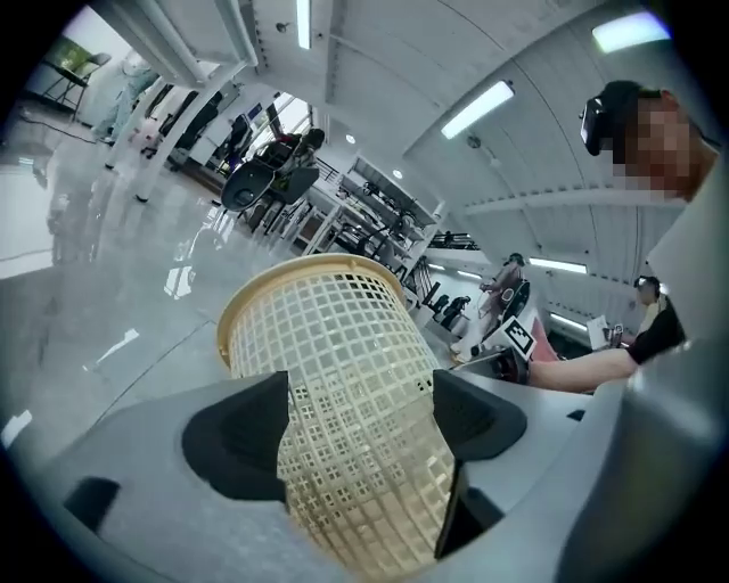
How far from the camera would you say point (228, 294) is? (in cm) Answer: Close to 40 cm.
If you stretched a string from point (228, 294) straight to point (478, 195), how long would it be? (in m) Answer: Around 4.10 m.
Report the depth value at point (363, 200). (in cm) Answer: Around 308 cm.
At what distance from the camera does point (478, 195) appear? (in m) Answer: Roughly 2.85 m.
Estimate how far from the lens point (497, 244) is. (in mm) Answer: Looks like 3722 mm.
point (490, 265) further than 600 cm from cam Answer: No.
